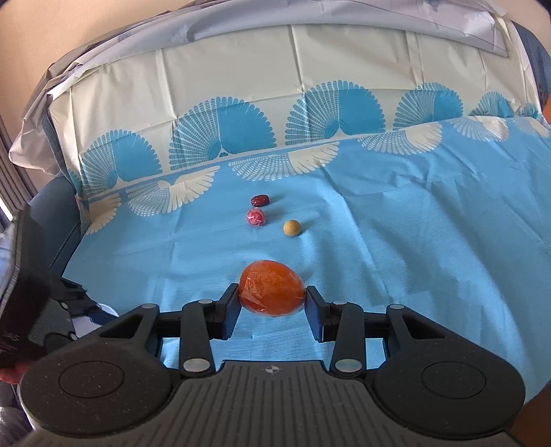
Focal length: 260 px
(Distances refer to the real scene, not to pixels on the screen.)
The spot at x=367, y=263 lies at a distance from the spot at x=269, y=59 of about 0.50 meters.
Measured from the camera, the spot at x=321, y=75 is 0.53 meters away.
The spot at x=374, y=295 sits 0.28 meters from the camera.
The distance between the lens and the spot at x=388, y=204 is 0.40 meters.
